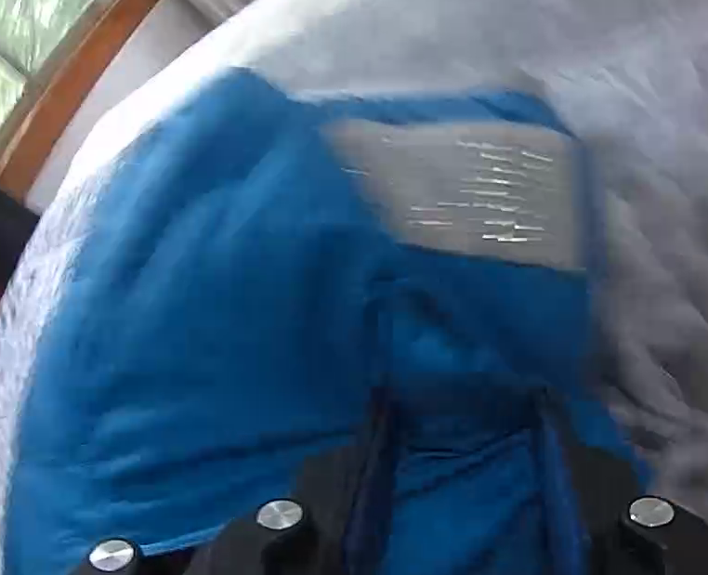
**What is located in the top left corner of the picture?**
A window with a wooden frame

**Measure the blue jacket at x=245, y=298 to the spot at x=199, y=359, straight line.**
I'd say 17 mm.

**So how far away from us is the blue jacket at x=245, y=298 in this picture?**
The camera is 122 mm from the blue jacket at x=245, y=298.

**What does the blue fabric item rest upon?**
The blue fabric item rests on a whitish-grey bedding-like fabric.

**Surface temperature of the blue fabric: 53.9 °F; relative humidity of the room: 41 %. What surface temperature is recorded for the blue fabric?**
53.9 °F

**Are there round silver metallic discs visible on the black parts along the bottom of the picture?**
Yes, there are round silver discs on the black parts.

